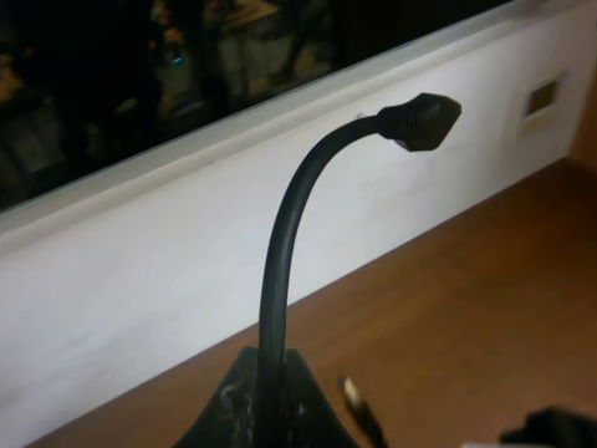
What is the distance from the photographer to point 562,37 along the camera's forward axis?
0.748m

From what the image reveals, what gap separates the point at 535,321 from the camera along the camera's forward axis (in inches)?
27.41

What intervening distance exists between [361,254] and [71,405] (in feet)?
1.920

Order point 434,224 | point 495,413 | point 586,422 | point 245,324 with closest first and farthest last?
point 586,422 → point 495,413 → point 245,324 → point 434,224

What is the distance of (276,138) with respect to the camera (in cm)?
56.7

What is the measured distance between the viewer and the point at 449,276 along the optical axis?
2.589 feet

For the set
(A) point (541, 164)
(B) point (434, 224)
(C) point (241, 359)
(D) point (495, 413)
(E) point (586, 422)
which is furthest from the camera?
(A) point (541, 164)

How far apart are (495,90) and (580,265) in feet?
1.176

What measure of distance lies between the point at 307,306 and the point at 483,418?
0.339m

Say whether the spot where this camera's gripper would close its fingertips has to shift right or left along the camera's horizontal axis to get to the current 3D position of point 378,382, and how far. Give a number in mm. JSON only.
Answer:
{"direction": "right", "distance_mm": 134}

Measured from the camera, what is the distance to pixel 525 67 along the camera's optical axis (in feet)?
2.440

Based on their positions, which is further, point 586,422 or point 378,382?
point 378,382

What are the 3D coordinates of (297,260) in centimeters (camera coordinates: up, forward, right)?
(-6.6, 73.1, -0.2)

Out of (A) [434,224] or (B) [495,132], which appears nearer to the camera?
(B) [495,132]

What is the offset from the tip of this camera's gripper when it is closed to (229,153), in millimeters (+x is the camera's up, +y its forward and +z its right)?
(130, 452, -89)

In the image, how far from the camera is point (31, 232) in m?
0.473

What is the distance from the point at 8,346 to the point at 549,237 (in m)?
0.959

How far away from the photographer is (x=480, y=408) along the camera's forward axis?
60.7 centimetres

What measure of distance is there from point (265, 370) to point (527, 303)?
76.6 centimetres

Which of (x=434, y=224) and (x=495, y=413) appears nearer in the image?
(x=495, y=413)

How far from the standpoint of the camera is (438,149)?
0.753 metres

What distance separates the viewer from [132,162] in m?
0.526

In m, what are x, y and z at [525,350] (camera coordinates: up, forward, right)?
(-0.203, 0.662, 0.363)

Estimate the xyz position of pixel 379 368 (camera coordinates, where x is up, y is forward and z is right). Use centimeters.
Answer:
(-24.0, 67.4, 13.4)

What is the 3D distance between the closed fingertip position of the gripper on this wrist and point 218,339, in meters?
0.692

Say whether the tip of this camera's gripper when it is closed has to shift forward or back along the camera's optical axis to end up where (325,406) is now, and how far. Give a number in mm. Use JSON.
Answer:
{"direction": "back", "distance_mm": 29}

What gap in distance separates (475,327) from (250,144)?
0.491 m
